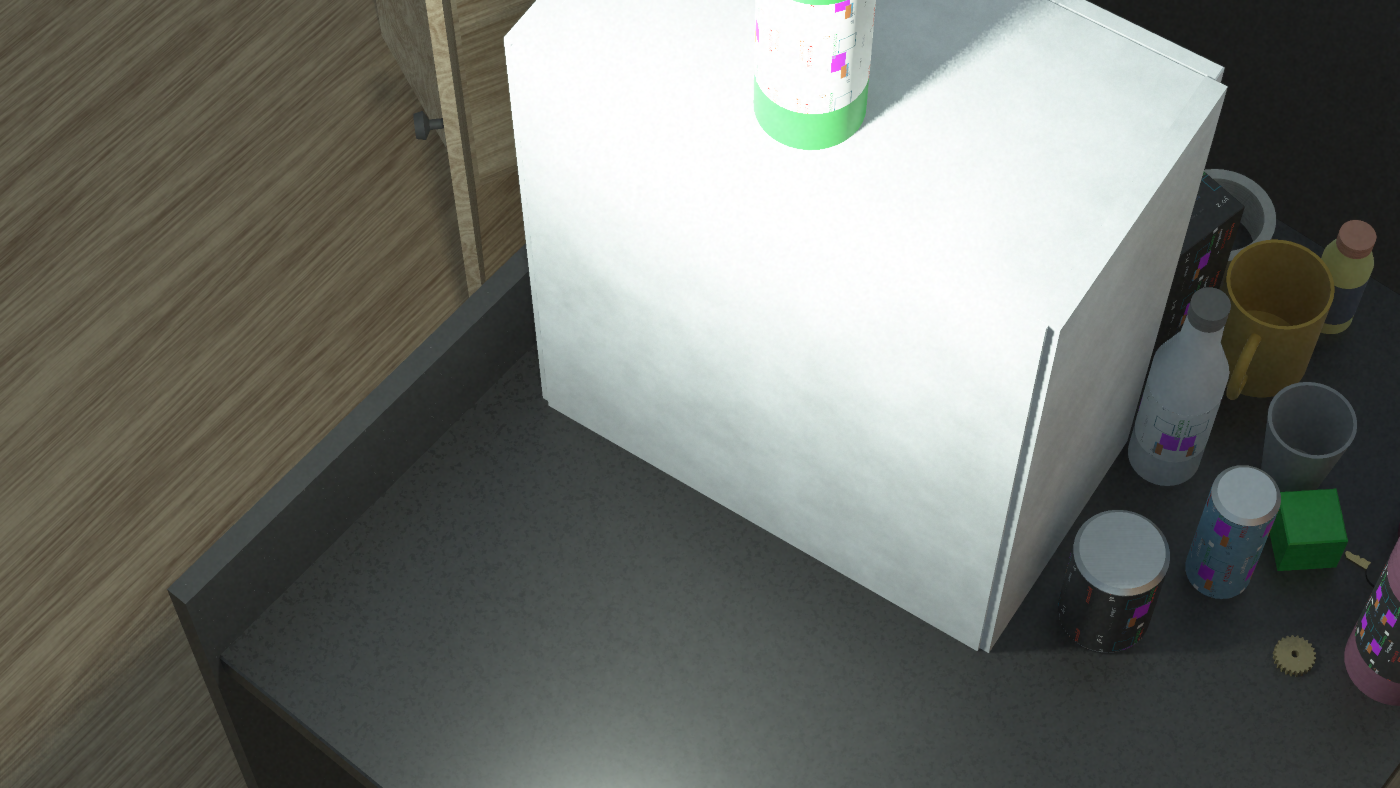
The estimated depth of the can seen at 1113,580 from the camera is 1.95 m.
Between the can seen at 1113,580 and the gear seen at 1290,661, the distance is 0.18 m.
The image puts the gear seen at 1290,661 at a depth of 2.03 m.
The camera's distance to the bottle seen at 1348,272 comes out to 2.12 m.
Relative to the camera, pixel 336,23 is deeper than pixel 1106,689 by 1.19 m.
